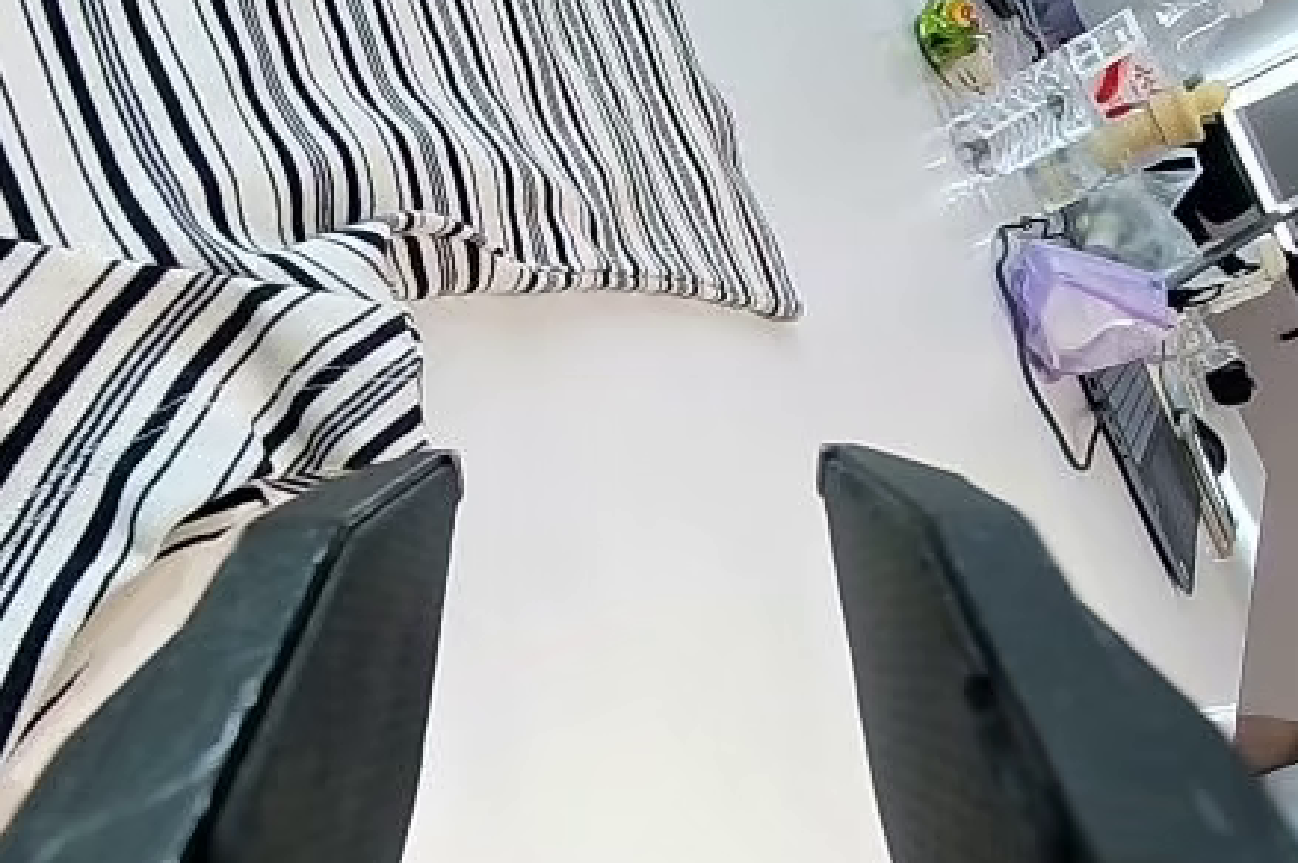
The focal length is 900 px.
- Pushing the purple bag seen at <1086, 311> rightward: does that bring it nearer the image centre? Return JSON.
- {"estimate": "no"}
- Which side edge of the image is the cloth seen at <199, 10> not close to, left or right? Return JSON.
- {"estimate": "right"}
